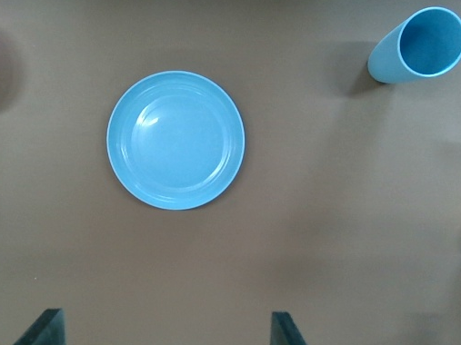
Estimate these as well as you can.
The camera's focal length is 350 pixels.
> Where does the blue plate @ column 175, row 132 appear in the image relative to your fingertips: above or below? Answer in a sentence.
In the image, the blue plate @ column 175, row 132 is above the fingertips.
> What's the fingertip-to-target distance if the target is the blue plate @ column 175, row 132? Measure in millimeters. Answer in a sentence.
The blue plate is located 392 millimetres from the end effector's fingertips.
